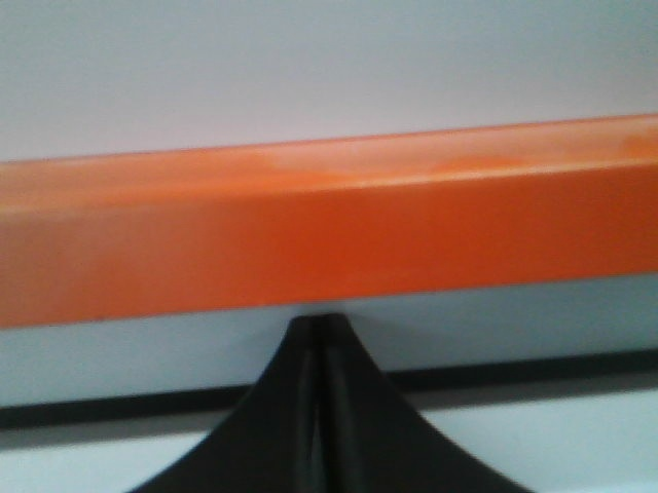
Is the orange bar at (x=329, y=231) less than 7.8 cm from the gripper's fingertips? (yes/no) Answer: Yes.
